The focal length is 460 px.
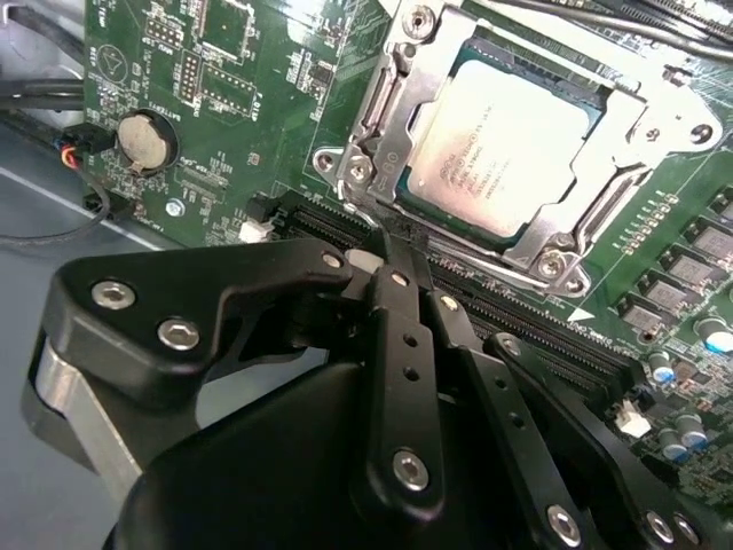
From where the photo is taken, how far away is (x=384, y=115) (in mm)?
137

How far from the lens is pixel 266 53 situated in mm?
143

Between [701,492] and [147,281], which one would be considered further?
[701,492]

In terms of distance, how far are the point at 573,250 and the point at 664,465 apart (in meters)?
0.107

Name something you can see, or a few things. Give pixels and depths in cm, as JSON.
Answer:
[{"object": "cpu cover", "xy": [624, 139], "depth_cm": 12.2}]

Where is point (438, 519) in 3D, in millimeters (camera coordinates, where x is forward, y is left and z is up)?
(65, -11, -35)

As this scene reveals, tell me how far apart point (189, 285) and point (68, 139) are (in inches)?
4.80

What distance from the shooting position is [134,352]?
6.4 cm

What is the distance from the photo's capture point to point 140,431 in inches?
2.53

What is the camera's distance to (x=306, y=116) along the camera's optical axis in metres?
0.150

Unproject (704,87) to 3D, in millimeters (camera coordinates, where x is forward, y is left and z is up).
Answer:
(116, -88, 48)

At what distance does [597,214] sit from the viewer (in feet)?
0.444

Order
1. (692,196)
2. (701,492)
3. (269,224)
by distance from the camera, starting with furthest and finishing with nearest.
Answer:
(701,492) → (269,224) → (692,196)

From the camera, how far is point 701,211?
5.16 inches

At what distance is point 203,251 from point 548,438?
8.4 centimetres

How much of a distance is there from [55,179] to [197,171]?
0.248 feet

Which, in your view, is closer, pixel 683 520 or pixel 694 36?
pixel 683 520

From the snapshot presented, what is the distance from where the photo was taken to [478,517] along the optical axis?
6.8cm
